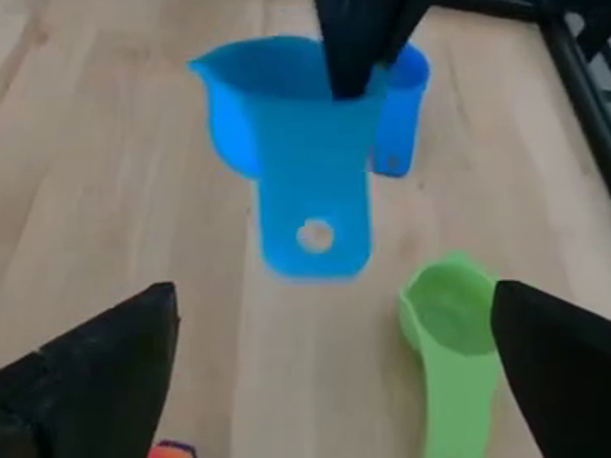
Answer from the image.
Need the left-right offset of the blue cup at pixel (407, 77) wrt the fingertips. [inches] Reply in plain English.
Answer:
For the blue cup at pixel (407, 77): 3.8 inches to the right.
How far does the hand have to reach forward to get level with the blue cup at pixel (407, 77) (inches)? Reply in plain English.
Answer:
Approximately 14.8 inches.
